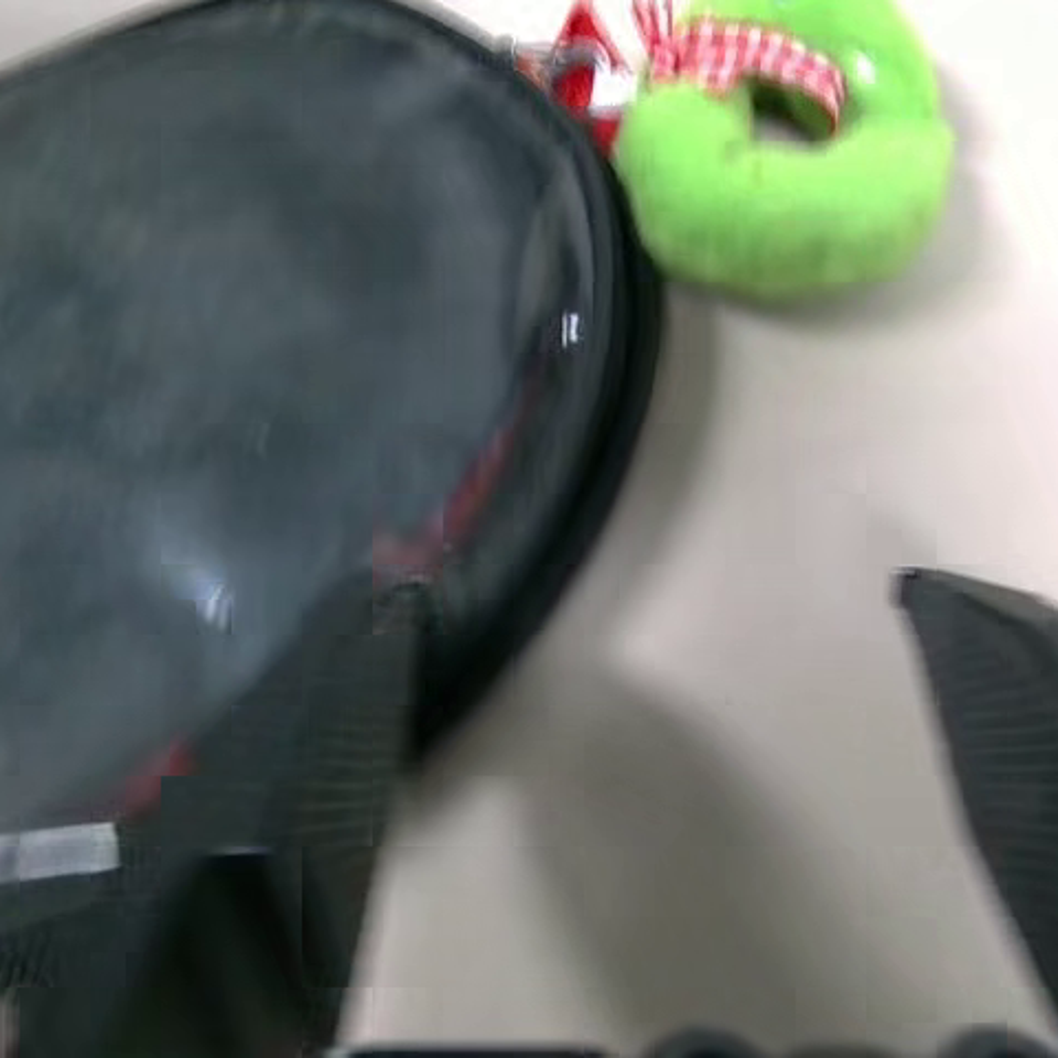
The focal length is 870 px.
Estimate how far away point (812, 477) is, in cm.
13.4
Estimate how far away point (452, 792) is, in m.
0.12
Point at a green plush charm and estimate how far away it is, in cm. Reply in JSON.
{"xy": [757, 219], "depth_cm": 13.7}
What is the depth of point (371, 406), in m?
0.13
